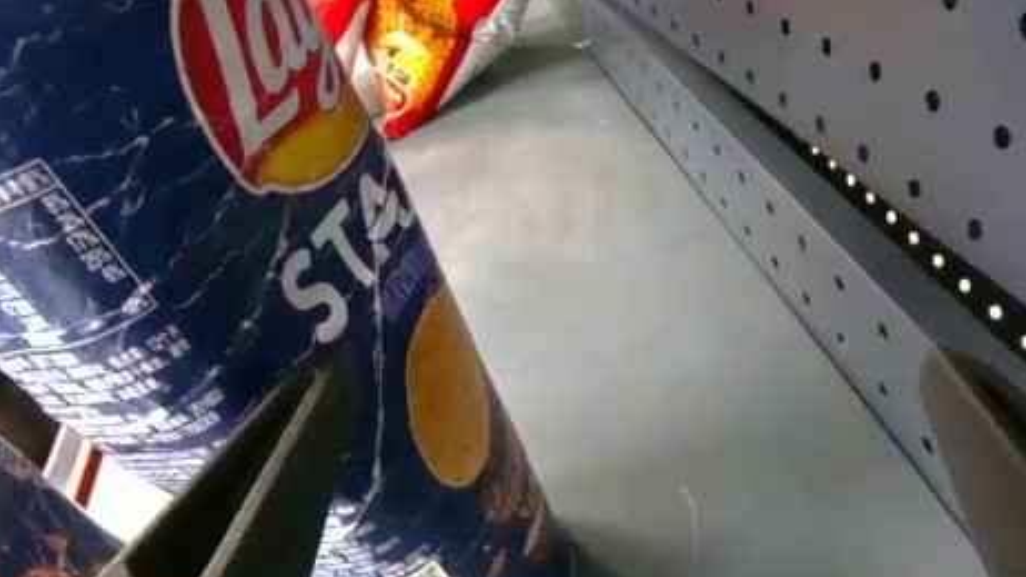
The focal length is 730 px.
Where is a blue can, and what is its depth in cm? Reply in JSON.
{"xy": [145, 216], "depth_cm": 9.4}
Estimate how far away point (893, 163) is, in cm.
21.3
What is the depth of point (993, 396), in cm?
10.1
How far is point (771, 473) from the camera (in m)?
0.232
